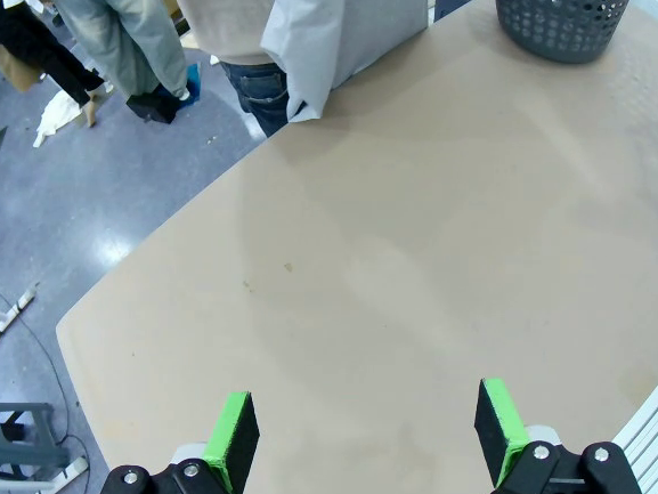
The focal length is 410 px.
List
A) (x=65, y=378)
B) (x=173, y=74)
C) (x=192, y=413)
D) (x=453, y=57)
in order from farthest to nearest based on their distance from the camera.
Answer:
1. (x=173, y=74)
2. (x=65, y=378)
3. (x=453, y=57)
4. (x=192, y=413)

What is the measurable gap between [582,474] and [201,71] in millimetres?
2317

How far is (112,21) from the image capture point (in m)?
1.541

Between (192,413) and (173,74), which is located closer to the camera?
(192,413)

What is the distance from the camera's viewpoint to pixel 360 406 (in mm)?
418

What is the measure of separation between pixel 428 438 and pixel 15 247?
245.0cm

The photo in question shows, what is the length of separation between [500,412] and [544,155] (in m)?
0.466

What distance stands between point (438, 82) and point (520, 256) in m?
0.279

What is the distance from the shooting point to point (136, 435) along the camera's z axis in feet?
1.514

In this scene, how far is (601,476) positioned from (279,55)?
487 mm

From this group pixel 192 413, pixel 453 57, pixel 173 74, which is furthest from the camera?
pixel 173 74

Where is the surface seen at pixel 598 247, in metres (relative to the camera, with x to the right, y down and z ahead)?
(0.318, -0.002, 0.415)

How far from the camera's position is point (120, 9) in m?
1.499

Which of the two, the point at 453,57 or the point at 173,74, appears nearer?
the point at 453,57

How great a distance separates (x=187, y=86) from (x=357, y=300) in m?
1.951

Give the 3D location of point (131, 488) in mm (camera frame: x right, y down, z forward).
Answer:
(-47, 57, 78)

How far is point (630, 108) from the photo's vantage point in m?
0.465

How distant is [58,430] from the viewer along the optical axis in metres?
1.415

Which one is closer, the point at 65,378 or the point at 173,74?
the point at 65,378

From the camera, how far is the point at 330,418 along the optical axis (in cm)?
42.1

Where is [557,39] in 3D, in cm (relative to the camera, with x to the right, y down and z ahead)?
(32.3, -29.5, 46.9)

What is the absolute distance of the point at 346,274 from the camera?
0.478 meters

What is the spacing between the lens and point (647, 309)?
372 mm
